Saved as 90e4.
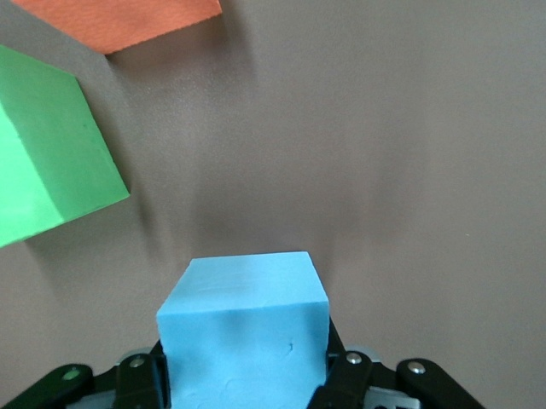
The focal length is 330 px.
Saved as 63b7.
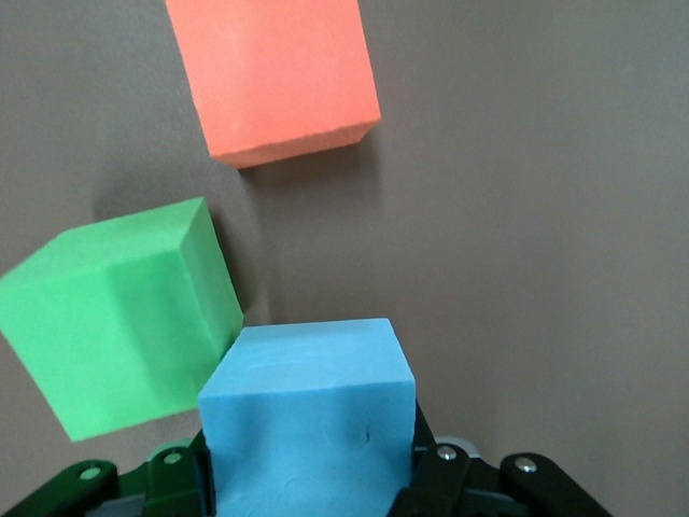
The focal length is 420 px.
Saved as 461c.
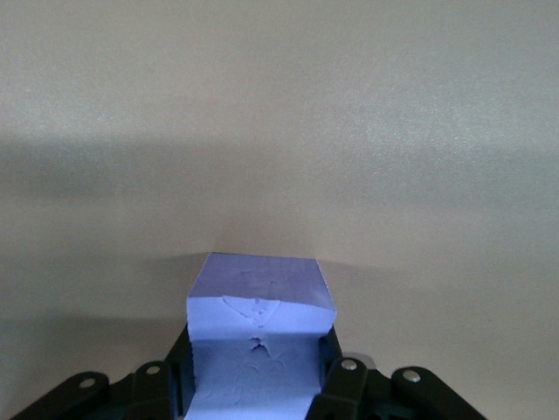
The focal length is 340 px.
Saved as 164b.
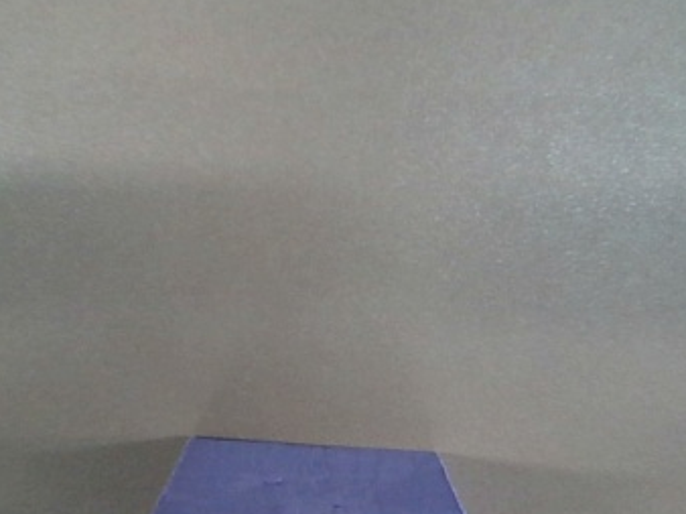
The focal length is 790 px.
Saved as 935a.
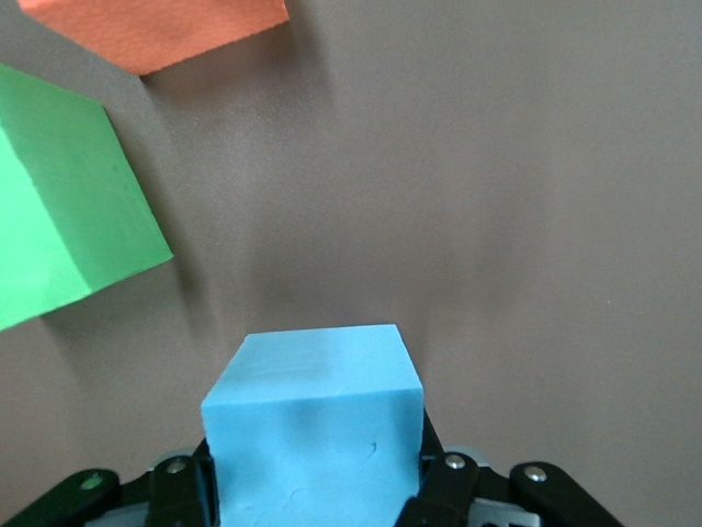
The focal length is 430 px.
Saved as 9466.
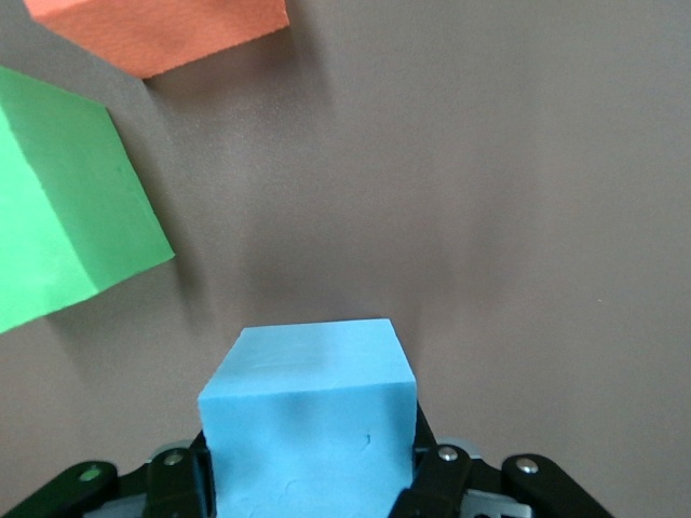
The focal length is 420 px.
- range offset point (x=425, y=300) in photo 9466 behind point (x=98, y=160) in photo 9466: 4.1 centimeters.
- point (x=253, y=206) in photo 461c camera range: 18.4 centimeters.
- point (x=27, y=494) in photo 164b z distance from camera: 18.5 centimeters.
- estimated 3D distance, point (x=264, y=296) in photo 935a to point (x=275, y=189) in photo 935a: 4.3 centimeters.
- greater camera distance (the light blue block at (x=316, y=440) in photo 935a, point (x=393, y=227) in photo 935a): Point (x=393, y=227) in photo 935a.
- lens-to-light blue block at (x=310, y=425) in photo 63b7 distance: 11.3 centimeters.
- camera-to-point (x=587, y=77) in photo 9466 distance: 16.2 centimeters.
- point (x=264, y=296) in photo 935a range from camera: 17.0 centimeters.
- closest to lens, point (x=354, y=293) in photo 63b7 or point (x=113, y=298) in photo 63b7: Point (x=113, y=298) in photo 63b7.
